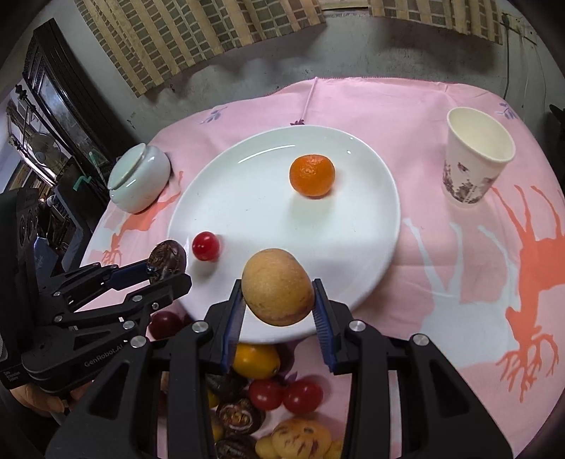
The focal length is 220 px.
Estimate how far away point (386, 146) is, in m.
0.225
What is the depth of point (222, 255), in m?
0.234
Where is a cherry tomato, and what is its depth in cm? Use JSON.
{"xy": [303, 395], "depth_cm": 12.5}
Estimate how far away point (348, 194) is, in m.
0.216
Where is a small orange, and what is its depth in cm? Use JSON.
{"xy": [313, 172], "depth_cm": 19.9}
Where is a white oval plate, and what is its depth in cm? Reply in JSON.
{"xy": [342, 236], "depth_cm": 19.8}
